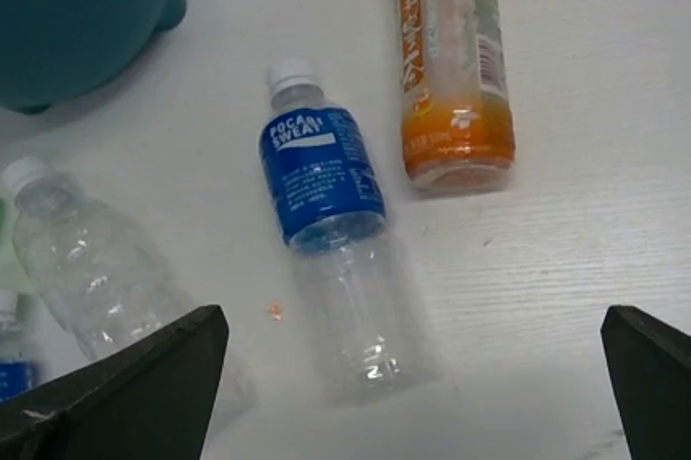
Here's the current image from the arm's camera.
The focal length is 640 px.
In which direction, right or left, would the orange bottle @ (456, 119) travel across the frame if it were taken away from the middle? Right.
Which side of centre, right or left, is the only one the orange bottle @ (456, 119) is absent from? Left.
